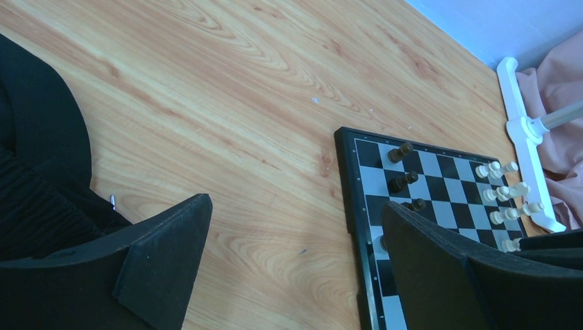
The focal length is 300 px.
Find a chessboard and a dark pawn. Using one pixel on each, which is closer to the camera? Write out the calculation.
Chessboard: at (448, 185), depth: about 36.0 cm
Dark pawn: at (395, 155), depth: about 32.6 cm
Comparison: 32.6 < 36.0
Closer to the camera: dark pawn
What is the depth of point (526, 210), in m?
0.370
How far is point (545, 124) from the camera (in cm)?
48.3
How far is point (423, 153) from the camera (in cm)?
36.4
